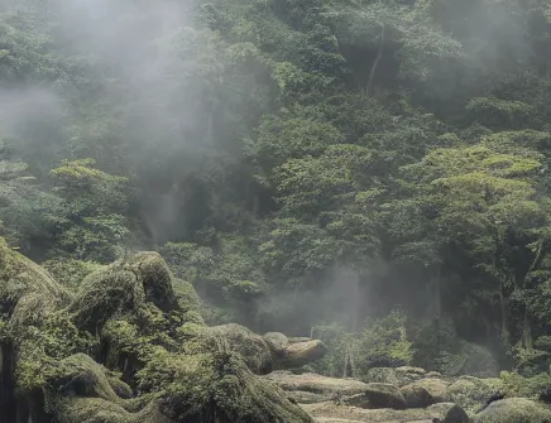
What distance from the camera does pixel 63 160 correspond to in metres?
34.2

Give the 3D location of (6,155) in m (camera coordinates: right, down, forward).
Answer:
(-9.25, -1.98, 30.89)

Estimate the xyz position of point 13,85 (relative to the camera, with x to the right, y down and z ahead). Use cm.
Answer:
(-1092, -535, 3703)

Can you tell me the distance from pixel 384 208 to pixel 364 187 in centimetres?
191

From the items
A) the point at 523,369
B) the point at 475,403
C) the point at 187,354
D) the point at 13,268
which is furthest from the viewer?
the point at 523,369

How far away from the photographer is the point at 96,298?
18.4m

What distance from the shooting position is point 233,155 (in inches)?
1511

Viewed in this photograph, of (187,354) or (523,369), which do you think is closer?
(187,354)

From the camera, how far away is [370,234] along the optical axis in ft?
110

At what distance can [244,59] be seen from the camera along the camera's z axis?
38.7 metres

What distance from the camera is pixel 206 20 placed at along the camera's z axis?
40383mm

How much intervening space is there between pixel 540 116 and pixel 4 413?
98.3 ft

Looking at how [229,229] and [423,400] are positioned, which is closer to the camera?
[423,400]

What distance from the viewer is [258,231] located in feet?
120

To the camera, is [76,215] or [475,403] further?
[76,215]

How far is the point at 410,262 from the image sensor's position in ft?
111

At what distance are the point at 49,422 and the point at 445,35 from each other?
1170 inches

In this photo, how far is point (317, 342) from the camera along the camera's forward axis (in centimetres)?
3017

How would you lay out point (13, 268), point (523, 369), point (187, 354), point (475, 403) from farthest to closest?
point (523, 369)
point (475, 403)
point (13, 268)
point (187, 354)

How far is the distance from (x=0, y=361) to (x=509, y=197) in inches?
783

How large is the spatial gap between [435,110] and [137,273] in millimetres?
25466

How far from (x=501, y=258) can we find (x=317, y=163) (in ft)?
27.5

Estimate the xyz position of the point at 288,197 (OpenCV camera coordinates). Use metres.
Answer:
(0.56, -0.58, 35.12)
